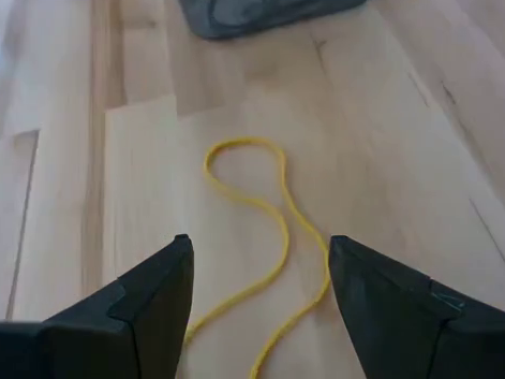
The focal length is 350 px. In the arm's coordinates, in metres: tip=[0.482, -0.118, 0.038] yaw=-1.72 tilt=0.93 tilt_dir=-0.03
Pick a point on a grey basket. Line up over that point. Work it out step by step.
Grey basket: pixel (260, 9)
Going straight down, the gripper lands at: (271, 288)
Gap right in the picture ≈ 0.004 m
Gap up in the picture ≈ 0.162 m
Picture right, in the arm's axes = (cos(yaw), sin(yaw)) = (cos(-1.72), sin(-1.72)) = (-0.149, -0.989)
Picture up, in the arm's axes = (-sin(yaw), cos(yaw)) = (0.989, -0.149)
Move = gap right · picture right + gap up · picture up = 0.004 · (-0.149, -0.989) + 0.162 · (0.989, -0.149) = (0.160, -0.028) m
Goal = tip + move = (0.482, -0.118) + (0.160, -0.028) = (0.642, -0.146) m
Length of the move = √(0.160² + (-0.028)²) = 0.162 m
Lined up to begin with (within 0.02 m)? 0.162 ≥ 0.02, so no
